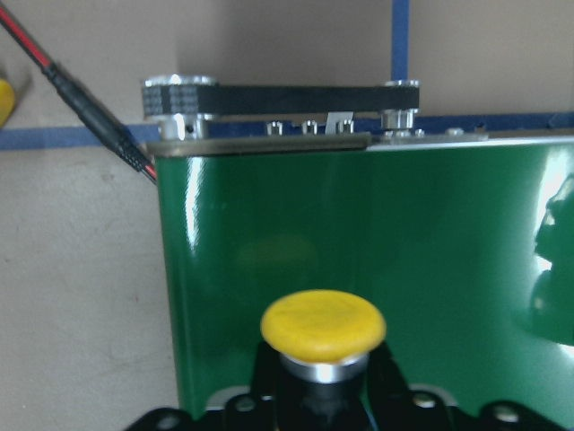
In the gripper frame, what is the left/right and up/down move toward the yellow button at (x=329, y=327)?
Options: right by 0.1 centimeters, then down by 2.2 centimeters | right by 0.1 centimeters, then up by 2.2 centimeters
right by 0.1 centimeters, then up by 2.2 centimeters
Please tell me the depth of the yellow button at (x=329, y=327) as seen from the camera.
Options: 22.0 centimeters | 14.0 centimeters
14.0 centimeters
